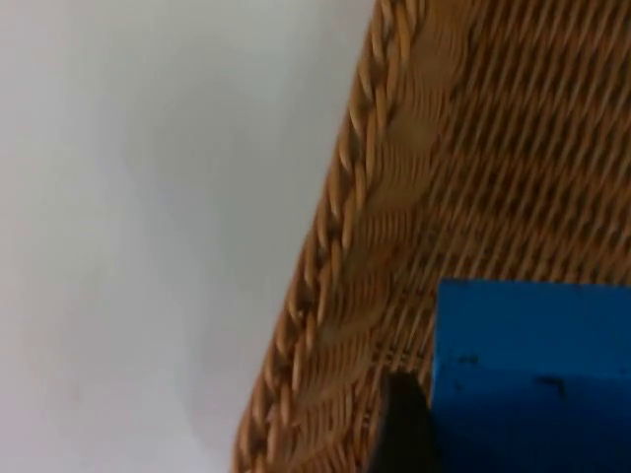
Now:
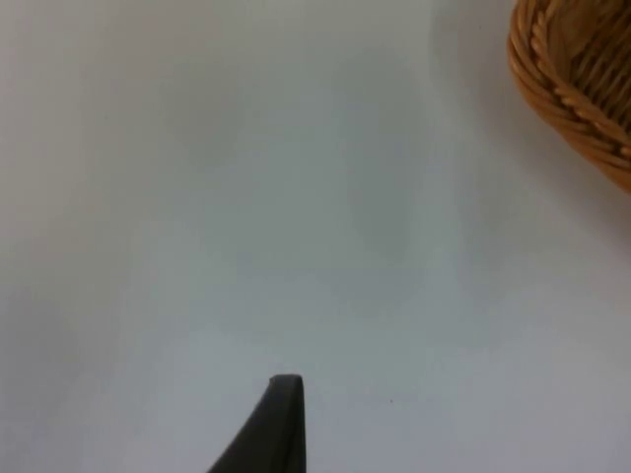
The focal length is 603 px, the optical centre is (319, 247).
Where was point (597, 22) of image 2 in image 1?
[341, 391]
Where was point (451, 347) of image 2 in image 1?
out of view
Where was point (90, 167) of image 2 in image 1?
out of view
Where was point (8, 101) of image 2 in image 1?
out of view
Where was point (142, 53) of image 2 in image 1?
out of view
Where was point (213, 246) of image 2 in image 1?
out of view
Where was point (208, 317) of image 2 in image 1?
out of view
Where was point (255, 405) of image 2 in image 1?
on the gripper
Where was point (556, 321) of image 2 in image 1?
out of view
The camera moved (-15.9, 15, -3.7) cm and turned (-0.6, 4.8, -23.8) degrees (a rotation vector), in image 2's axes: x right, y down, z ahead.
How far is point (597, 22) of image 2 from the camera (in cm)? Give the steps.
In image 1: (341, 391)
Lens distortion: small
Corrected for the turn = (341, 391) rotated by (0.6, -4.8, 23.8) degrees = (233, 371)
Parallax in x = 233 - 597 = -364 px
Pixels from centre = 233 - 319 = -86 px
Depth = (focal length * move right - pixels from centre * move ahead) / parallax = (603 * (-15.9) - (-86) * (-3.7)) / (-364) = (-9587.7 - 318.2) / (-364) = -9905.9 / (-364) = 27.2 cm
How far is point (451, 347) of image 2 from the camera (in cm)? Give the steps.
In image 1: out of view, so can't triangulate
Depth ~ 29.3 cm
